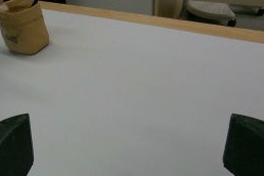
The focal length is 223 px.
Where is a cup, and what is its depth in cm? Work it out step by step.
Pixel: (24, 30)
Endpoints: (1, 31), (43, 19)
Size in pixels = sqrt((43 - 1)^2 + (31 - 19)^2) = 44 px
True size ≈ 7.6 cm
Depth = focal length * true size / size in pixels = 223 * 7.6 / 44 = 38.5 cm
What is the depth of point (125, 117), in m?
0.270
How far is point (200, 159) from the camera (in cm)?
21.9
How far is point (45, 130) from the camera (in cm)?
26.6
